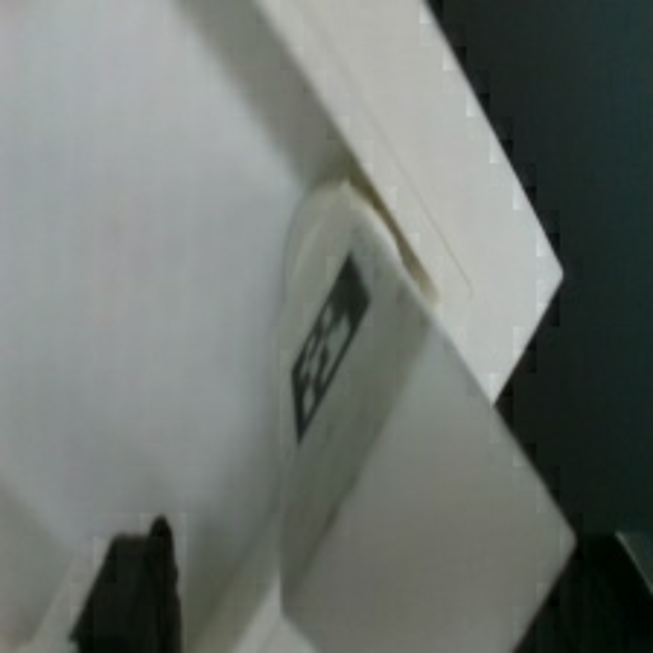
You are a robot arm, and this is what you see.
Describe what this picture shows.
A blurry close-up shows pale, angular surfaces, one with a black-and-white square-patterned marker, against a dark background.
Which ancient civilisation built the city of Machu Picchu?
Machu Picchu was built by the Inca.
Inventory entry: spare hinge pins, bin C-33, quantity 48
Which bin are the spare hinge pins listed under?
C-33
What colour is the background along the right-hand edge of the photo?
It is a very dark blue-green, close to black.
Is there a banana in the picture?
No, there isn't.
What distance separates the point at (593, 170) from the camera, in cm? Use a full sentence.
The distance from the camera to the point at (593, 170) comes out to 16.3 cm.
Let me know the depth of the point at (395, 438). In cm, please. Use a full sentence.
The z-distance from the camera to the point at (395, 438) is 6.1 cm.
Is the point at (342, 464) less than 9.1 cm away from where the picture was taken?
Yes.
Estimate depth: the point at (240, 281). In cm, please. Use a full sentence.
The point at (240, 281) appears at a camera distance of 15.3 cm.
